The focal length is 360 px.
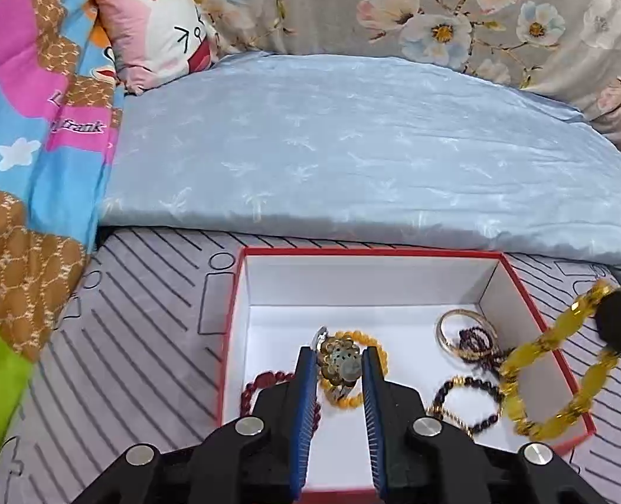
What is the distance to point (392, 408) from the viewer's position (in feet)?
0.275

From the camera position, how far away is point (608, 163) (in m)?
0.694

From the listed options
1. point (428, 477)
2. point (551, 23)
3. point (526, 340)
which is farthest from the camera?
point (551, 23)

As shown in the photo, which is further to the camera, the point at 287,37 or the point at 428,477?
the point at 287,37

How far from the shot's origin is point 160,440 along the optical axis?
0.212 meters

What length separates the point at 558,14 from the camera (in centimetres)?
73.2

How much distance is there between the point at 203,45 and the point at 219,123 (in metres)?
0.495

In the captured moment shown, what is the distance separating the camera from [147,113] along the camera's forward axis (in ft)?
1.955

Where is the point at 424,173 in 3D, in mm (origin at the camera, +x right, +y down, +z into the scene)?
(153, -107, 466)

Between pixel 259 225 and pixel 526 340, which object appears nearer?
pixel 526 340

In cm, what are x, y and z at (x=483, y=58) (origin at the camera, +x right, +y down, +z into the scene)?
(52.8, -61.4, 92.4)

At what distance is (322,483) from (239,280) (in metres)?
0.153

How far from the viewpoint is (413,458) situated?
0.068 meters

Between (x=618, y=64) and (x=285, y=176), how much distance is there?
1.167 meters

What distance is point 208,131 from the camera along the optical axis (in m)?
0.525

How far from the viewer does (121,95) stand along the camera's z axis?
25.10 inches

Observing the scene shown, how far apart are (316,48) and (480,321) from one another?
0.957 meters

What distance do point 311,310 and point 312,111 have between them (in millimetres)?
433

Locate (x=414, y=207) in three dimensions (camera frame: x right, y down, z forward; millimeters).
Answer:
(117, -51, 397)

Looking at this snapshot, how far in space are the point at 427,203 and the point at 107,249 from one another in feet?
1.214

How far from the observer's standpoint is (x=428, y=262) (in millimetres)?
294

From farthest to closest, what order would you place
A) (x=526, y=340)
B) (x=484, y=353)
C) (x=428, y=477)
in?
(x=484, y=353), (x=526, y=340), (x=428, y=477)
